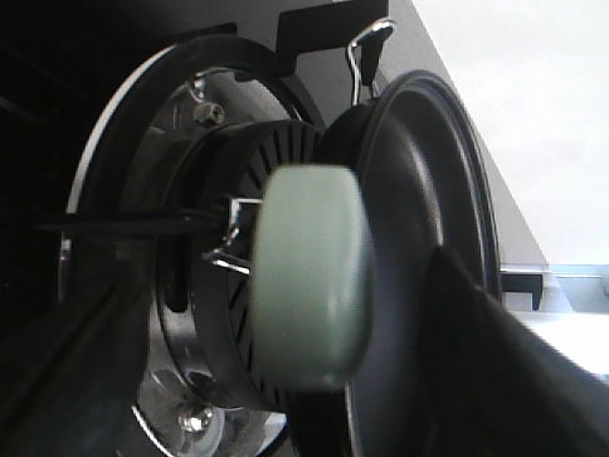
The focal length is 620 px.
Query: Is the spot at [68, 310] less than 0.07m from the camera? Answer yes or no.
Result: no
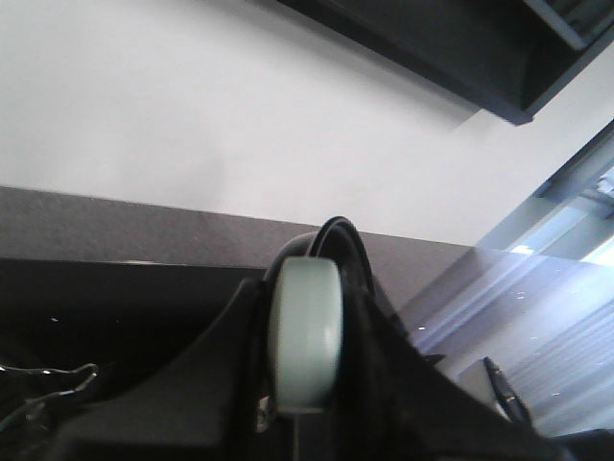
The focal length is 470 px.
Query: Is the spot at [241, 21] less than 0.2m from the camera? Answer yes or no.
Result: no
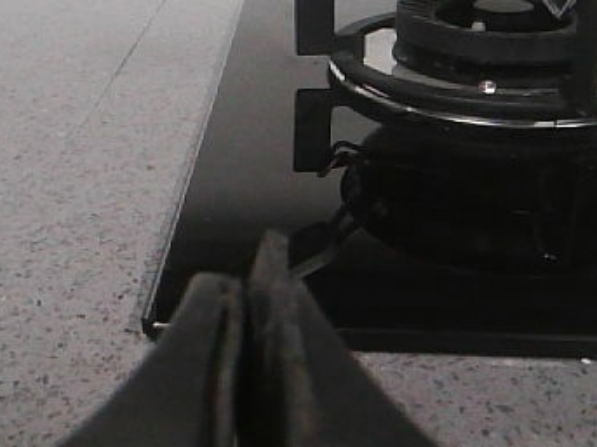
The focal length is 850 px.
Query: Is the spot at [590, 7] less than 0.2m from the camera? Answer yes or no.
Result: no
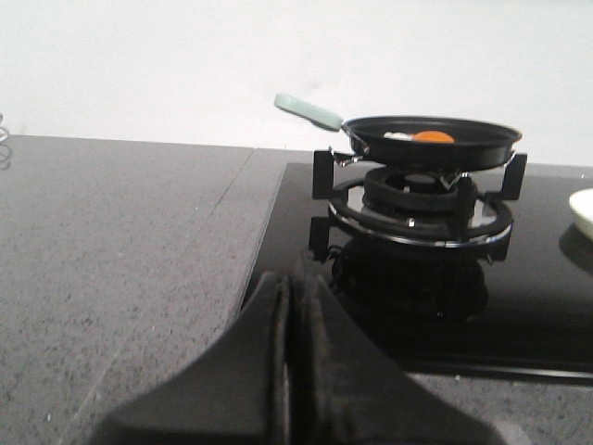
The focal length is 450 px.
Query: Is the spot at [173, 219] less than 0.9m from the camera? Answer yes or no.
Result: yes
